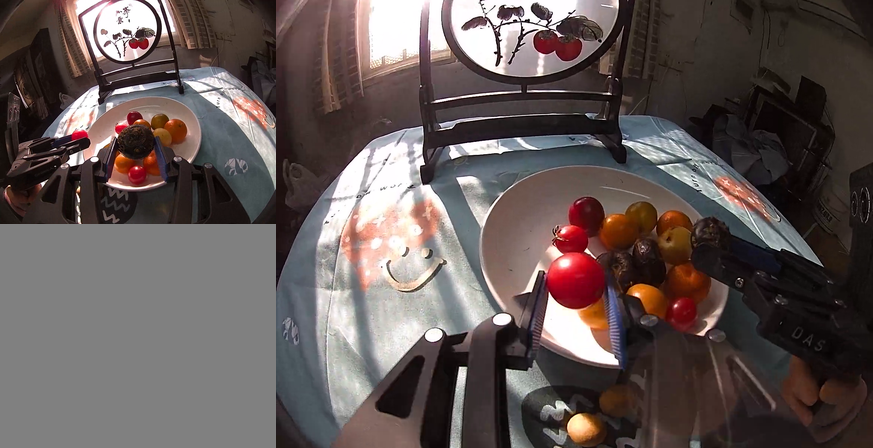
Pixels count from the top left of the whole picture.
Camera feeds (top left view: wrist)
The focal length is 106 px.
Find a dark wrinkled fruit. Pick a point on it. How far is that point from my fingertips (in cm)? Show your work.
Where the fingertips would meet: pixel (137, 141), depth ≈ 12.9 cm
Dark wrinkled fruit: pixel (136, 141), depth ≈ 10.8 cm
Forward = object depth − fingertip depth = 10.8 − 12.9 = -2.1 cm
Right of the fingertips ≈ -0.1 cm
Down from the fingertips ≈ -0.6 cm
Straight-line distance = √(forward² + right² + down²) = √((-2.1)² + (-0.1)² + (-0.6)²) = 2.2 cm
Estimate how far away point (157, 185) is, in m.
0.114
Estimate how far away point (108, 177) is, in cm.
7.0
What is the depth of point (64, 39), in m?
0.753
